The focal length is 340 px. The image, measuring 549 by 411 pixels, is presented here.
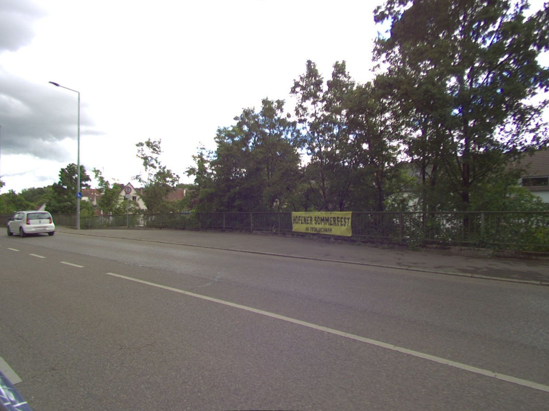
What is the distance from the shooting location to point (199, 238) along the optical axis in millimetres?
17028

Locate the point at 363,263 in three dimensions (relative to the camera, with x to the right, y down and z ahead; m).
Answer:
(2.30, 1.44, 8.90)

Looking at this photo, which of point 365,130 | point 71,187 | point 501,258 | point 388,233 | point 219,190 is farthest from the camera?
point 71,187

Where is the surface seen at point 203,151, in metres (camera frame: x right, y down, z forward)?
(-5.46, -4.03, 26.03)

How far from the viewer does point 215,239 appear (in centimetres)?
1641

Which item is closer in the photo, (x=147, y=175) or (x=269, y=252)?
(x=269, y=252)

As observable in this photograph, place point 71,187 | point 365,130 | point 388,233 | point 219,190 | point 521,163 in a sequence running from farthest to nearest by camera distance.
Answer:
point 71,187
point 219,190
point 365,130
point 388,233
point 521,163

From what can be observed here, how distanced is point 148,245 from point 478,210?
12.1 metres

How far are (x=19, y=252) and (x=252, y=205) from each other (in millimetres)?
11678

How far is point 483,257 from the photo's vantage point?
9.59 m

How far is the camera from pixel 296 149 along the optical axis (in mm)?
20114

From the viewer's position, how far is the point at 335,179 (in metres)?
18.9

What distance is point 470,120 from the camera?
985 centimetres

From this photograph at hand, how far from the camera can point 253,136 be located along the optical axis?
64.5ft

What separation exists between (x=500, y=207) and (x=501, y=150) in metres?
1.56

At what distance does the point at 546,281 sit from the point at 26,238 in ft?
77.1

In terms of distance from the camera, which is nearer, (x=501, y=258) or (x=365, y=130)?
(x=501, y=258)

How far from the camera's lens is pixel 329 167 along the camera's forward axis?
63.1 feet

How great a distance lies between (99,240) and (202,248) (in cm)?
717

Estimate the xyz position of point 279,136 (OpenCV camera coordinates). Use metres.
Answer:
(0.31, -4.26, 21.65)

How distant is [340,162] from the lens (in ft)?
61.9

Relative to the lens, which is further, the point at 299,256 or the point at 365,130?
the point at 365,130

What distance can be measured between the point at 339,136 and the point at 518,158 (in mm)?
10540
